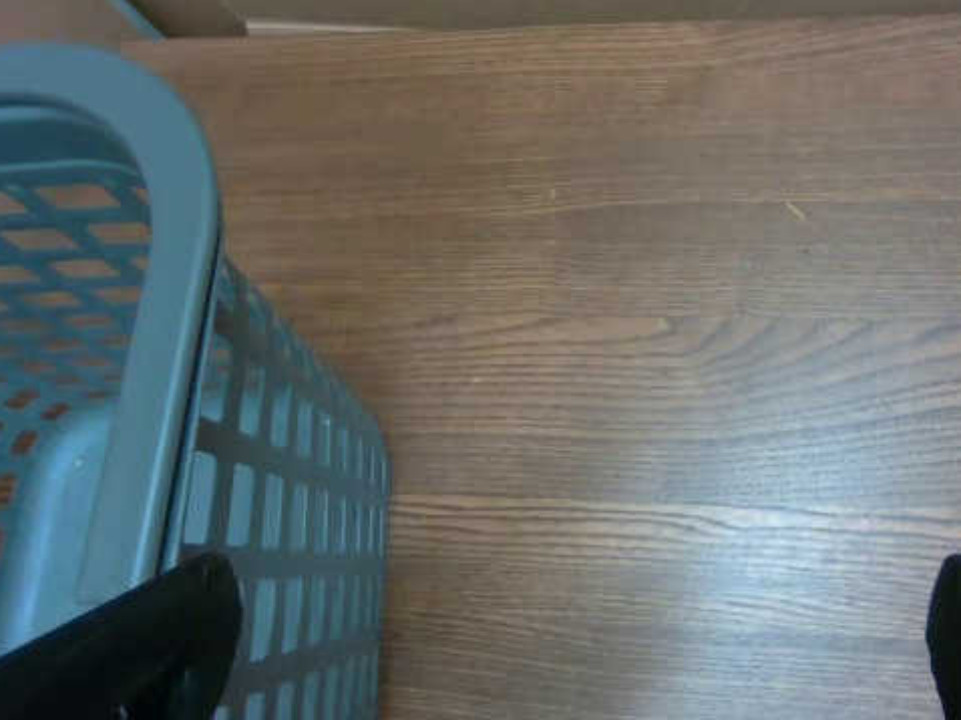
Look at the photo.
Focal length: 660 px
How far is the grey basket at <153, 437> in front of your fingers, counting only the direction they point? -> 55 mm.
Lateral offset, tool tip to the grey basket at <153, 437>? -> Left 96 mm.
